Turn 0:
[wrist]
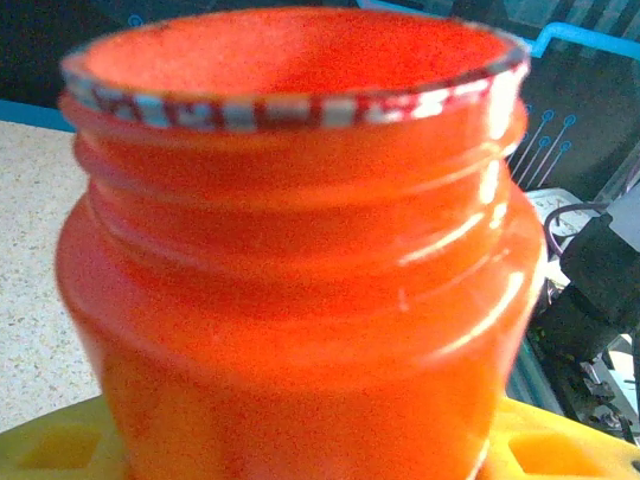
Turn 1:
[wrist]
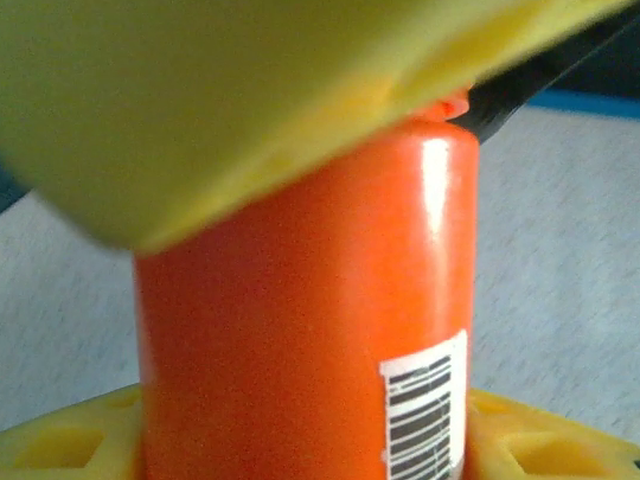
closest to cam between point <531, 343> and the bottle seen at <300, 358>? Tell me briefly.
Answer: The bottle seen at <300, 358> is closest.
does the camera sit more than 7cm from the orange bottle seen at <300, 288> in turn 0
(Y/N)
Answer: N
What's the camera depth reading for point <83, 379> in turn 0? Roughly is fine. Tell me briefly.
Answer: The depth is 33cm.
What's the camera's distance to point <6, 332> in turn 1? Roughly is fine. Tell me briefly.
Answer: Close to 32cm.
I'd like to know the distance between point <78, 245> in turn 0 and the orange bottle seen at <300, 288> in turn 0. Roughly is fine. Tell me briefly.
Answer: Just about 3cm.
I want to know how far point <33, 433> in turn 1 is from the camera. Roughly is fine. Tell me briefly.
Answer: Around 7cm.
